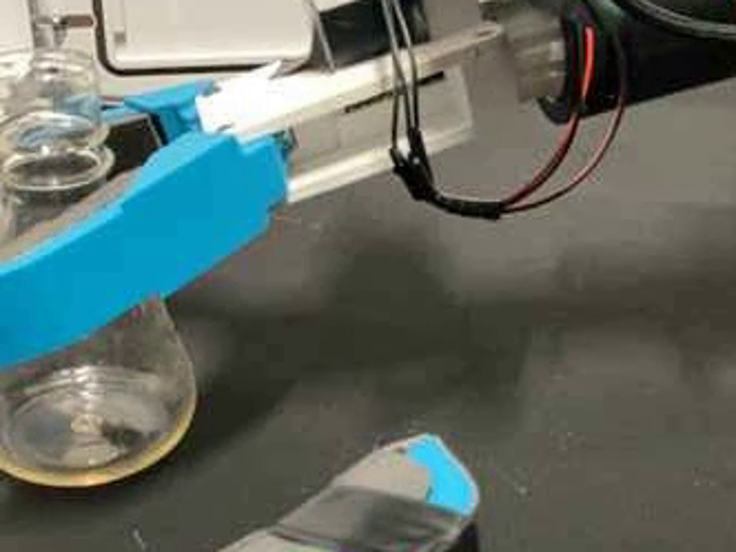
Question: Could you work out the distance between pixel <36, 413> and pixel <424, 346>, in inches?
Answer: 6.8in

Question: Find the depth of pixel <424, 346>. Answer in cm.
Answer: 42.3cm

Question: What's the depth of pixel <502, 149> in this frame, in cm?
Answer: 64.2cm

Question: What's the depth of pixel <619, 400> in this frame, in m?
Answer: 0.394m

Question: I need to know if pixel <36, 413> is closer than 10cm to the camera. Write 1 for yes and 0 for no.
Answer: 0

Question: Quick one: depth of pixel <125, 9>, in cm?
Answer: 66.6cm

